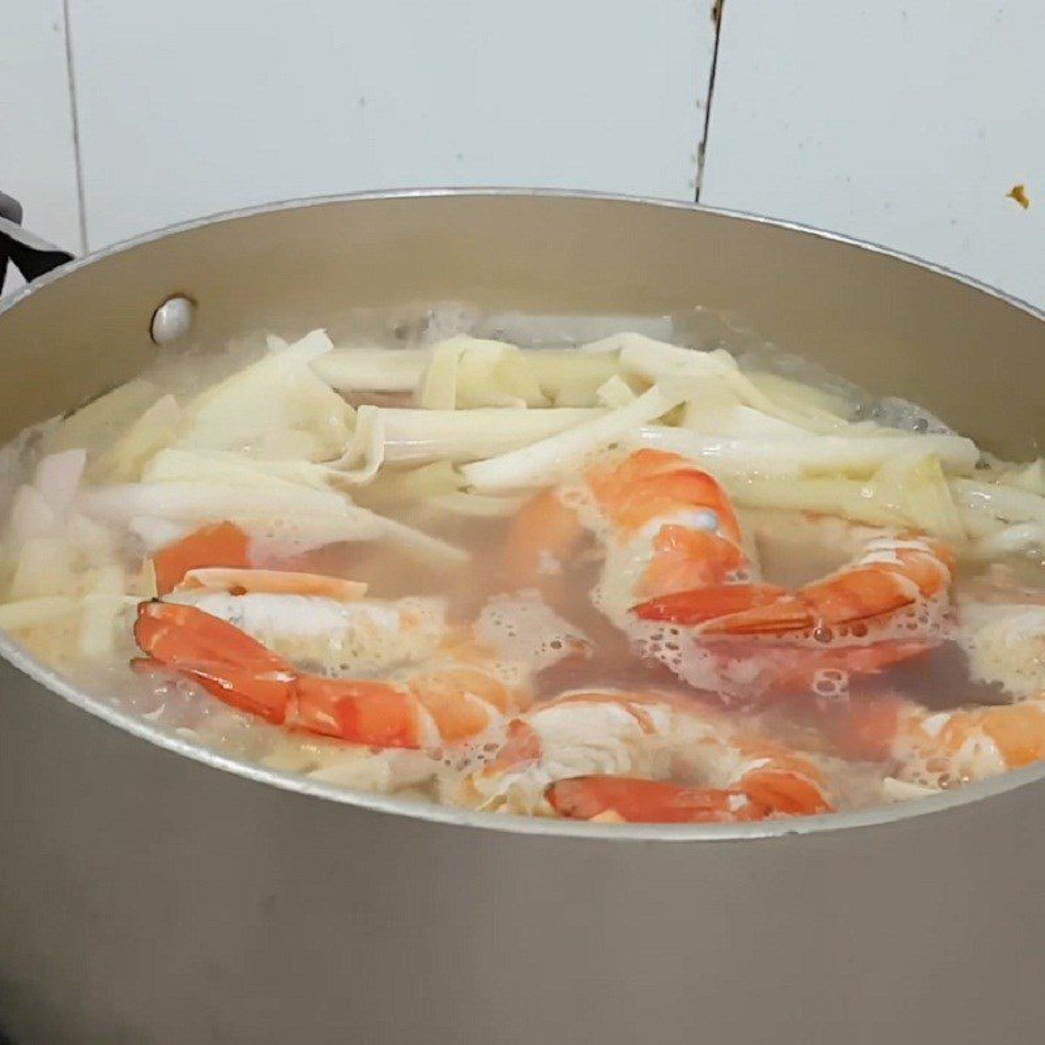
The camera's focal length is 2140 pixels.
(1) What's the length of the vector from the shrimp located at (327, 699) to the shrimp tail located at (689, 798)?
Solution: 0.082 m
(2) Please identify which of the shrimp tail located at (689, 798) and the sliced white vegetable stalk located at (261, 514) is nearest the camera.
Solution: the shrimp tail
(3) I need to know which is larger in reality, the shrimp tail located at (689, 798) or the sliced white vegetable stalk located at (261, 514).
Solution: the sliced white vegetable stalk
